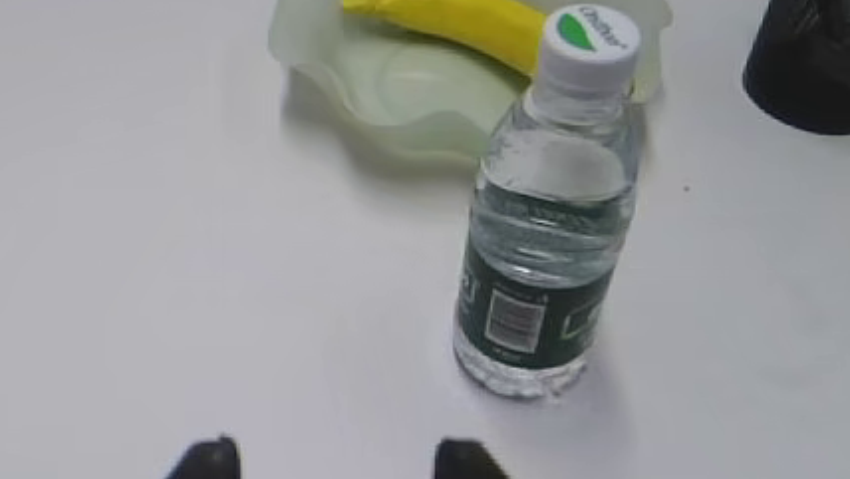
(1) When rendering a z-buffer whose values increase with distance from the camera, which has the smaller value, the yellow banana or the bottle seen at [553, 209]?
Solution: The bottle.
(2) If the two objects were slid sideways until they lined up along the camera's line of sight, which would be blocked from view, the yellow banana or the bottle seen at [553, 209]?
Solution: The yellow banana.
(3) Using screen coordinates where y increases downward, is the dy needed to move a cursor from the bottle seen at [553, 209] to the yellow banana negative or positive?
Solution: Negative.
